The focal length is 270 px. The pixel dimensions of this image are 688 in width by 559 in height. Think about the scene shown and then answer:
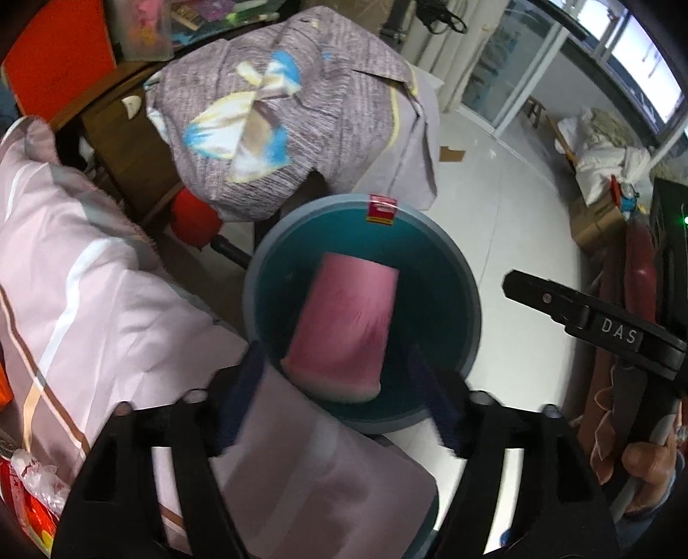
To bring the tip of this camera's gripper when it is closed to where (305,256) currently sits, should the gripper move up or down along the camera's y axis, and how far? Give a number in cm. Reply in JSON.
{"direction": "up", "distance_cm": 6.1}

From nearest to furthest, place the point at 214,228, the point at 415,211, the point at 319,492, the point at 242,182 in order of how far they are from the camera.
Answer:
the point at 319,492
the point at 242,182
the point at 415,211
the point at 214,228

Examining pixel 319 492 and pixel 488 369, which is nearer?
pixel 319 492

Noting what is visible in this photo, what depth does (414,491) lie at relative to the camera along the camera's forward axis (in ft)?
0.401

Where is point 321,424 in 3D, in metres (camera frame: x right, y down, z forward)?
(-0.009, 0.084, 0.137)

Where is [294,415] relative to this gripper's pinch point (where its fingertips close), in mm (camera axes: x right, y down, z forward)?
(-23, 42, 4)

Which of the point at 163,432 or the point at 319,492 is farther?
the point at 319,492

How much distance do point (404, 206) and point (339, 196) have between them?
74 millimetres

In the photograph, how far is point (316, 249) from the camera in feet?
1.026

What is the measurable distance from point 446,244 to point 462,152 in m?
0.403

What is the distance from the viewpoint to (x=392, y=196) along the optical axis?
48.0 cm

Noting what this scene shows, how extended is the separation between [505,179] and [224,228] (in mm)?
1264

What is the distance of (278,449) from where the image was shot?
120 mm

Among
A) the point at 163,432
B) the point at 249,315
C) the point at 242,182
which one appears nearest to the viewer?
the point at 163,432

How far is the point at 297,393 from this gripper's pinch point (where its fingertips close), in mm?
46

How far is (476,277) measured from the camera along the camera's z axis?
797mm

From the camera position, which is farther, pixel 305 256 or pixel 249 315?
pixel 305 256

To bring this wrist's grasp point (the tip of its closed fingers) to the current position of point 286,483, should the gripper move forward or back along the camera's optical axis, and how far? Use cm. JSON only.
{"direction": "back", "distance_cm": 1.9}

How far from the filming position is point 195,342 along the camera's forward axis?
138mm

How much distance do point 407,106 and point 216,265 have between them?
60.1 cm

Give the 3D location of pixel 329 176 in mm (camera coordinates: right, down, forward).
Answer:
(-8, -110, 268)

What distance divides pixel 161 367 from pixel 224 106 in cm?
27.0

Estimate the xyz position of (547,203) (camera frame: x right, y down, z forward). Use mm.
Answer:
(1186, -425, 1088)

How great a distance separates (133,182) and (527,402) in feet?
4.196

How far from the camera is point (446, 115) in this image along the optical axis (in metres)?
1.173

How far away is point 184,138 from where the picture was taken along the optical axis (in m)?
0.231

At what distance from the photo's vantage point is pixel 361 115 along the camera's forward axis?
0.914 ft
